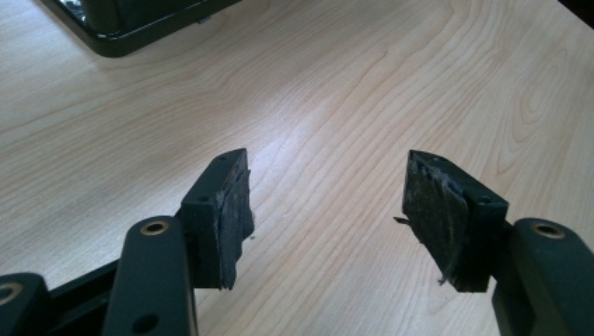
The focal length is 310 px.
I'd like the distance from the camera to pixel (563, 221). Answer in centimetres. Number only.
23.1

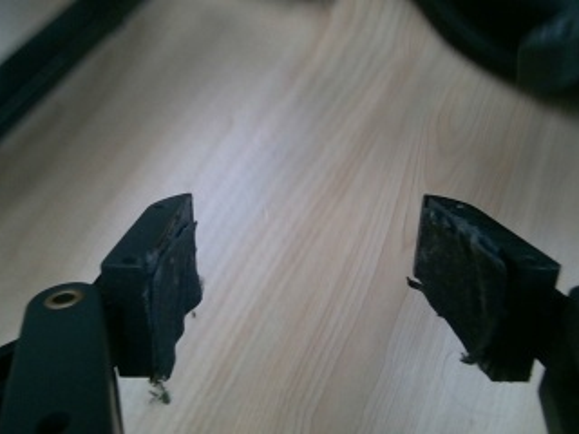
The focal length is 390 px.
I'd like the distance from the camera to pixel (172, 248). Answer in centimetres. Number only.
8.1

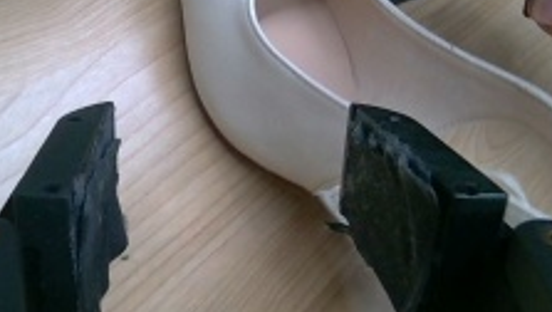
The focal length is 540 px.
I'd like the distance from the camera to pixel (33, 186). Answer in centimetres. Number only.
7.3

